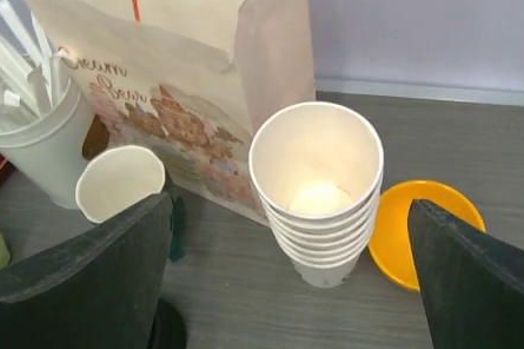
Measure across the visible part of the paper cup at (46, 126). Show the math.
Real span ≈ 10.0 cm
Opposite edges: (14, 164), (79, 90)
Span in the image = √((79 − 14)² + (164 − 90)²) = 98 px
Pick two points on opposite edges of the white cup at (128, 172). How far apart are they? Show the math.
Real span ≈ 8.1 cm
Opposite edges: (77, 200), (157, 158)
Span in the image = √((157 − 77)² + (200 − 158)²) = 90 px
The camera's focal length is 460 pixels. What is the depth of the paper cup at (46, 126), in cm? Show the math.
Depth = focal length × real span ÷ span in the image = 460 × 10.0 ÷ 98 = 46.9 cm
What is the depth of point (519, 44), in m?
0.539
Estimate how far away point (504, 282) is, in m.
0.079
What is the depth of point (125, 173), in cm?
46.7
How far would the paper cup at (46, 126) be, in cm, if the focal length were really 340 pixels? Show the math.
Depth = focal length × real span ÷ span in the image = 340 × 10.0 ÷ 98 = 34.7 cm
